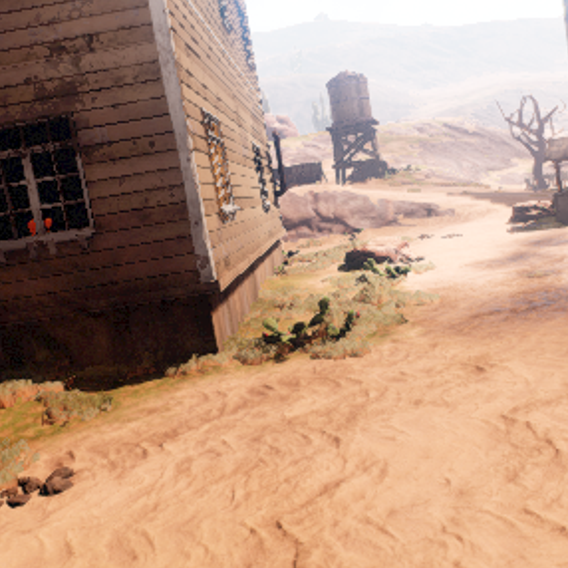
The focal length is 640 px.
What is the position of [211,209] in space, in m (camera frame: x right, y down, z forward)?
(-0.96, -1.02, 8.65)

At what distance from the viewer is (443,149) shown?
5292 centimetres

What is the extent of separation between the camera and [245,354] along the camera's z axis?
774cm

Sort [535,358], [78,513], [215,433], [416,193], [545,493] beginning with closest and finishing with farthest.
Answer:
[545,493], [78,513], [215,433], [535,358], [416,193]

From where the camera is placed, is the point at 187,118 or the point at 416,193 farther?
the point at 416,193

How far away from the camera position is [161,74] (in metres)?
7.69

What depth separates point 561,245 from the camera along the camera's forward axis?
13.3m

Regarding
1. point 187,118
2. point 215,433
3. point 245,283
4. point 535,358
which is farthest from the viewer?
point 245,283

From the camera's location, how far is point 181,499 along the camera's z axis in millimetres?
4372

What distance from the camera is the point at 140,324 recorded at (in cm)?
828

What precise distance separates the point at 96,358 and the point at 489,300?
5.44 m

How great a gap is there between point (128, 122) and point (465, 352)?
4.83 metres

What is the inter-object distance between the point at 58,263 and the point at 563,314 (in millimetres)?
6243

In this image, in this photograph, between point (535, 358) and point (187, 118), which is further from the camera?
point (187, 118)

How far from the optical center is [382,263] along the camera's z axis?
14819mm

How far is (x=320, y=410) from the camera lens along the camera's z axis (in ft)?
18.4

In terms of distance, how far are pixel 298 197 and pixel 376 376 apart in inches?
808

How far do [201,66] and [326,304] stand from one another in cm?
435

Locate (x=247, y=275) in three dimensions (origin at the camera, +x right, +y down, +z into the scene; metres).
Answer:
(-0.65, -0.18, 11.77)

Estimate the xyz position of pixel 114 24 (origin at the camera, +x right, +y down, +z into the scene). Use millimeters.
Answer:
(-2023, -3126, 7654)

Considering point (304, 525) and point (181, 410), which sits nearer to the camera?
point (304, 525)

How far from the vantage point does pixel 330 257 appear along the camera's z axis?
17.5 meters

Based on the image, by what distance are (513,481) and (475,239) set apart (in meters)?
14.2
